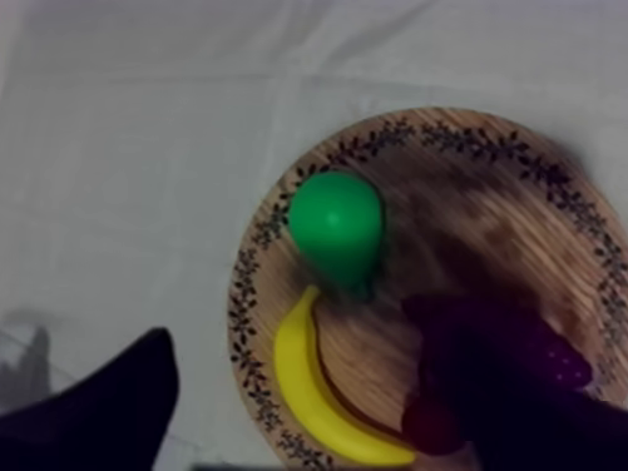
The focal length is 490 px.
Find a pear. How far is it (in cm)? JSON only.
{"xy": [335, 226], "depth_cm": 30.3}
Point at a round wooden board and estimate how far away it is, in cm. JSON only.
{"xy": [473, 232], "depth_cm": 33.0}
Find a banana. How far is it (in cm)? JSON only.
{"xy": [321, 400], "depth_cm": 32.7}
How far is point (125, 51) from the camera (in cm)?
46.3
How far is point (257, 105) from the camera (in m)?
0.398
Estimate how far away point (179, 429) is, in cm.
40.1
